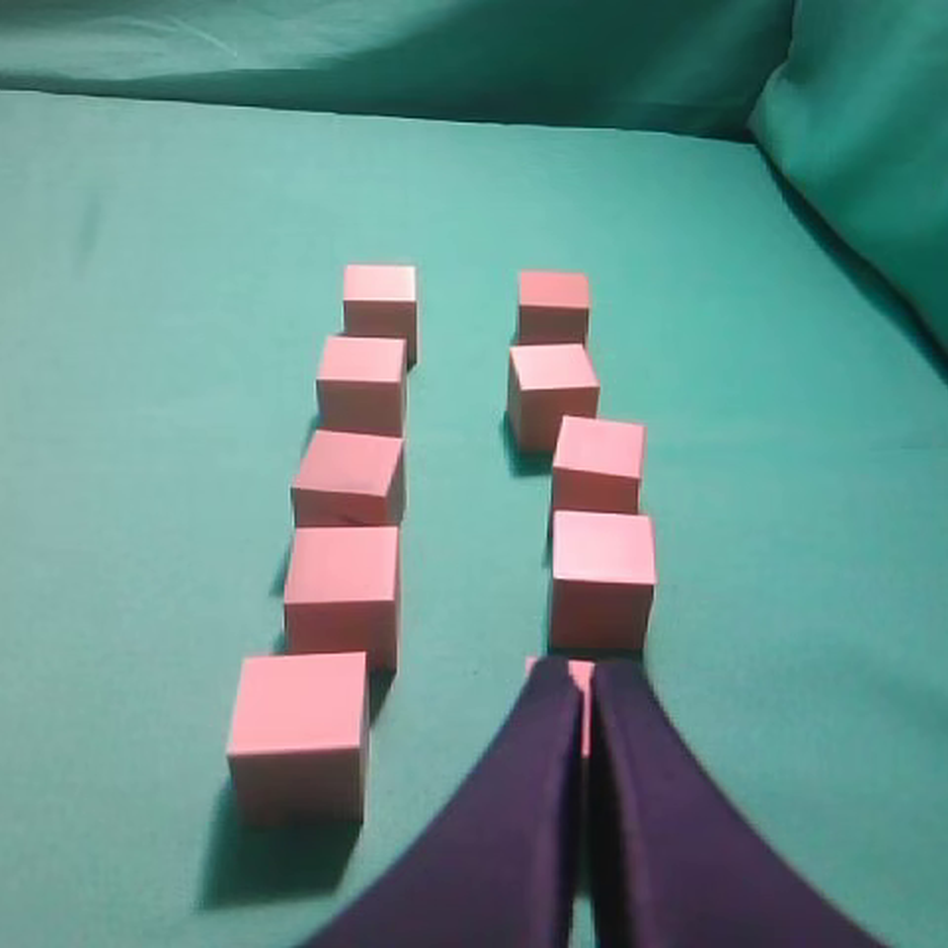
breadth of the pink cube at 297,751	1.2 inches.
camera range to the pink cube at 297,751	8.7 inches.
